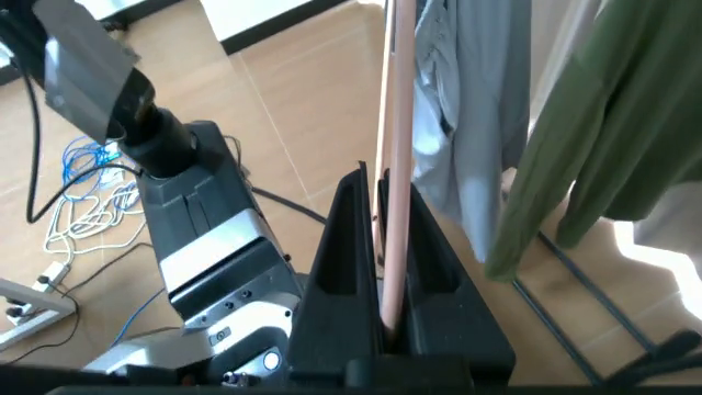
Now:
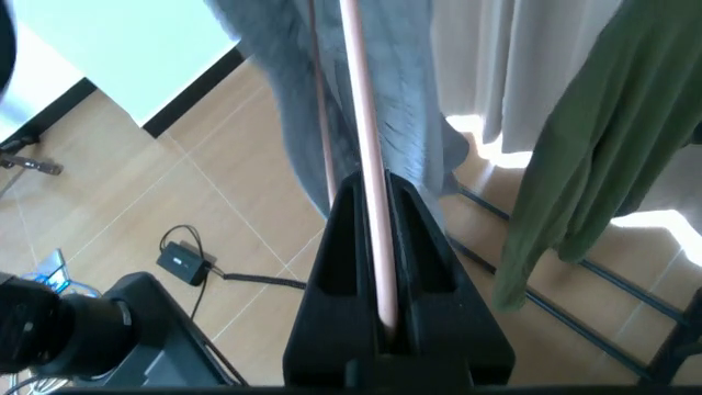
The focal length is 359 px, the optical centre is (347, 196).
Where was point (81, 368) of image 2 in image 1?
[151, 165]
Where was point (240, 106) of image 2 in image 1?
[313, 49]
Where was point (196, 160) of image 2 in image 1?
[259, 85]
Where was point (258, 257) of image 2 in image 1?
[287, 183]
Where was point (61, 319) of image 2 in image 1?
[155, 115]
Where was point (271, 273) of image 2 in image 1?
[294, 200]
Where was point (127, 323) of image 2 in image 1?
[193, 147]
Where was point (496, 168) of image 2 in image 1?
hidden
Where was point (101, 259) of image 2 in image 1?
hidden
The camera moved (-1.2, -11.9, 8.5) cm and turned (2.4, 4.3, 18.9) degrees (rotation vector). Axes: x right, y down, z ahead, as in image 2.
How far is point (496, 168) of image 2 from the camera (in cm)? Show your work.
In image 1: hidden, so can't triangulate
Estimated depth ≈ 106.4 cm
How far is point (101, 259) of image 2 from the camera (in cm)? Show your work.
In image 1: hidden, so can't triangulate
Estimated depth ≈ 157.1 cm
